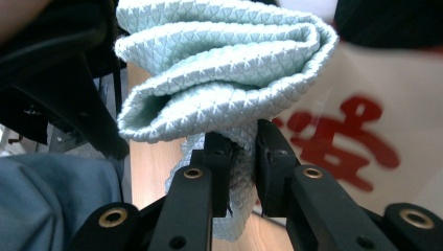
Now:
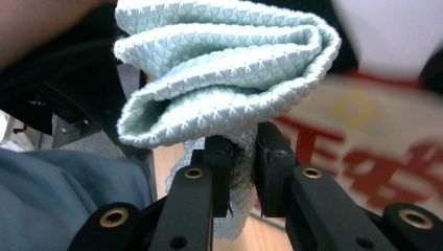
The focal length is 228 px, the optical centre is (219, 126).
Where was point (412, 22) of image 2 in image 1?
out of view
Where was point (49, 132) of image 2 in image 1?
[44, 141]
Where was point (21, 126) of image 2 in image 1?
[16, 136]
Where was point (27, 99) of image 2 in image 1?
[21, 109]
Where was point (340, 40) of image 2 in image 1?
moved
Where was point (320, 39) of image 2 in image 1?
moved
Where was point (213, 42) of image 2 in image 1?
moved
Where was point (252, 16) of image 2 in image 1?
moved
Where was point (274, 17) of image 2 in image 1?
moved
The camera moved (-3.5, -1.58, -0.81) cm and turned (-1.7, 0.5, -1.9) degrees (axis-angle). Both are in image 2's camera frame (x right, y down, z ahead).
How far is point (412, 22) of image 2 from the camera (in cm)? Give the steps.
Match in image 1: out of view, so can't triangulate
Depth ≈ 7.1 cm
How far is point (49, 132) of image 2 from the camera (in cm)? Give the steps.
Match in image 1: (44, 141)
Lens distortion: small
Corrected for the turn = (44, 141) rotated by (1.7, -0.5, 1.9) degrees = (41, 128)
Disparity in x = 41 − 49 = -8 px, too small to triangulate
Depth ≈ 114.1 cm
